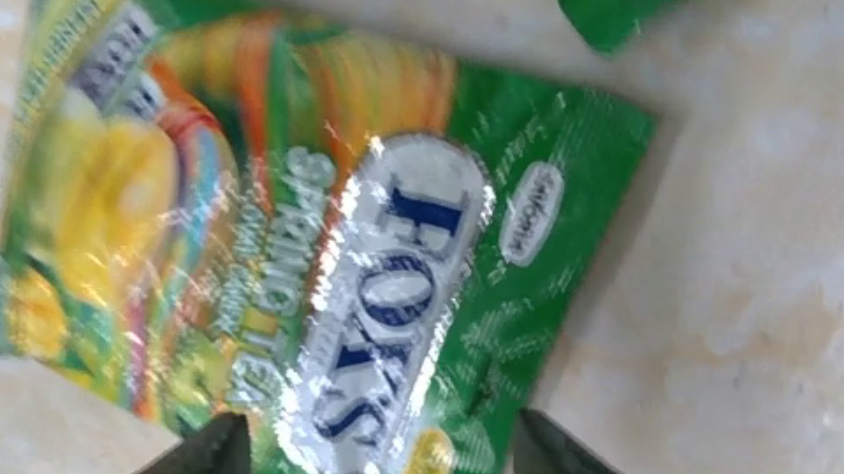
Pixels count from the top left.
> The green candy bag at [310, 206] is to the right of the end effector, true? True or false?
false
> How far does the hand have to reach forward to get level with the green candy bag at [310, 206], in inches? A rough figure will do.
2
